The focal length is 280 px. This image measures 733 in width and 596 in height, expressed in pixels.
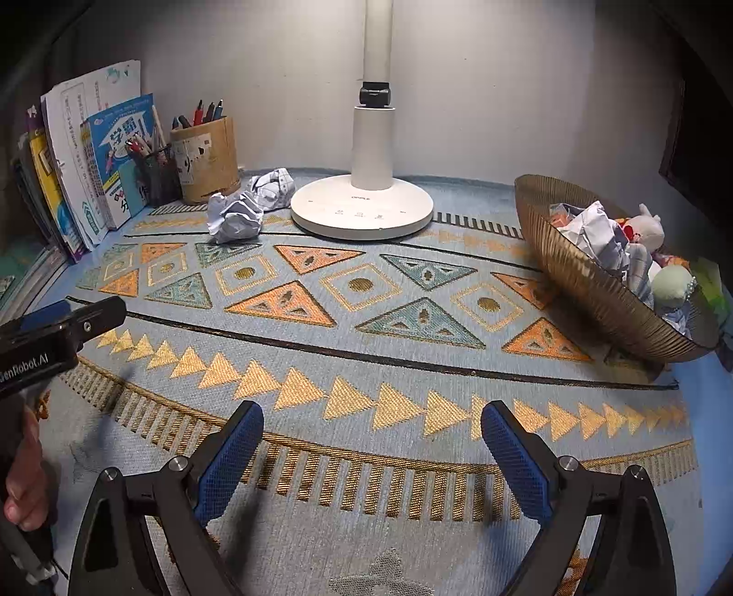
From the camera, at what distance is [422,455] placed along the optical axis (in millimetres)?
132

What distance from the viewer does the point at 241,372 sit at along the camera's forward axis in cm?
16.0

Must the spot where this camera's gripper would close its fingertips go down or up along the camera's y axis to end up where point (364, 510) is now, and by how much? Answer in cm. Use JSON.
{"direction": "down", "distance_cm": 5.0}

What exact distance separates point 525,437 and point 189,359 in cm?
19.4

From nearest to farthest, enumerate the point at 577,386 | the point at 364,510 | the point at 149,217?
the point at 364,510 → the point at 577,386 → the point at 149,217

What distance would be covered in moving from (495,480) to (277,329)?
0.16m

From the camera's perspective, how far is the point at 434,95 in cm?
26.7

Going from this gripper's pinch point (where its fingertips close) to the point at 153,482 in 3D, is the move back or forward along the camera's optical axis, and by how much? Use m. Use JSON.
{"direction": "back", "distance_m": 0.076}

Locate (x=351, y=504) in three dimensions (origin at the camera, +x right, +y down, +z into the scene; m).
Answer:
(-0.009, 0.084, 0.113)

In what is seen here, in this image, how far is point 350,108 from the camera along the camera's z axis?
0.30m

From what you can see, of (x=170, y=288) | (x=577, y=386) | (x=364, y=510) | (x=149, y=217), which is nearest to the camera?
(x=364, y=510)

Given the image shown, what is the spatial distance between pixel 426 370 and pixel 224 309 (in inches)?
6.00

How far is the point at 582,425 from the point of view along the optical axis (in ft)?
0.45

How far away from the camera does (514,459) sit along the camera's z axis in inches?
3.10

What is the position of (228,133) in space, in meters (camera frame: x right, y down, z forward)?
(-0.197, -0.268, 0.291)

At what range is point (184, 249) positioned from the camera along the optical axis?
0.25 metres

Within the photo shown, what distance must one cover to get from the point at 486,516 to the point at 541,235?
18.7 centimetres

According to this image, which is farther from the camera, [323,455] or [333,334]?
[333,334]

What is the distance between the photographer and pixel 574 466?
0.200ft

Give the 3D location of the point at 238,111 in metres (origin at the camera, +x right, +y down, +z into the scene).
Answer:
(-0.200, -0.326, 0.304)

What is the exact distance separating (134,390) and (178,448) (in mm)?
63

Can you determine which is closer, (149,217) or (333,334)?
(333,334)

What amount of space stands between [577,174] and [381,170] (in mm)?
296

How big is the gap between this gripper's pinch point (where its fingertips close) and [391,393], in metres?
0.03

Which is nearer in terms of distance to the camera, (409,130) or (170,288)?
(170,288)

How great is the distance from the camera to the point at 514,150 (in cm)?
29.7

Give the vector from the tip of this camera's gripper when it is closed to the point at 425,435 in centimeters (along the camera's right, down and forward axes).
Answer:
(2.8, 2.2, 1.0)
